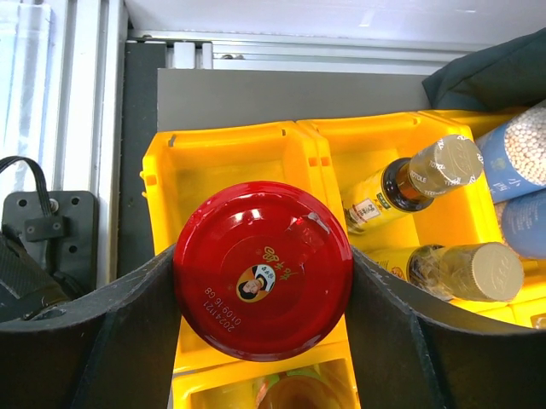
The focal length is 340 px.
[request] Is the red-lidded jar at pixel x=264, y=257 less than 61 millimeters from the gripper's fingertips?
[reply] yes
